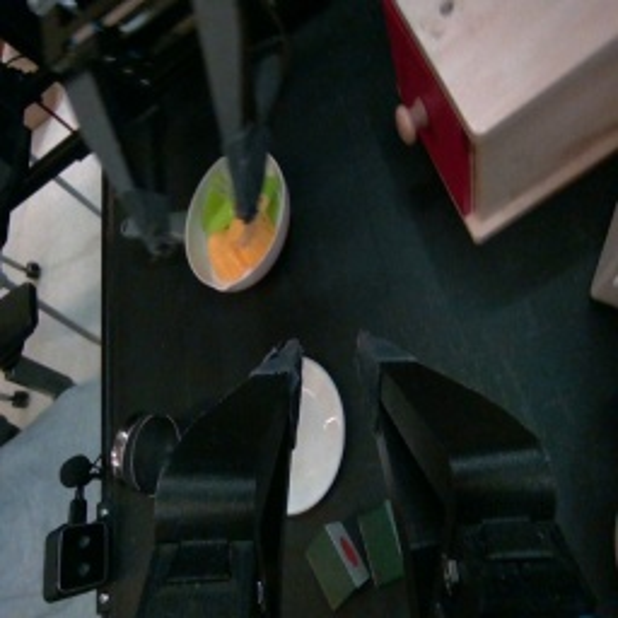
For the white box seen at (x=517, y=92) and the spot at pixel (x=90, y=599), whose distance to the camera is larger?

the spot at pixel (x=90, y=599)

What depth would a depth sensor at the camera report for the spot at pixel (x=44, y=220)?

roughly 176.3 cm

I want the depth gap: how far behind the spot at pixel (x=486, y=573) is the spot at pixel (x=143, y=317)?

roughly 36.1 cm

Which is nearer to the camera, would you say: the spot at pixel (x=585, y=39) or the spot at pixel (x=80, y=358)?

the spot at pixel (x=585, y=39)

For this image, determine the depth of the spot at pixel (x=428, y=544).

roughly 10.1 cm

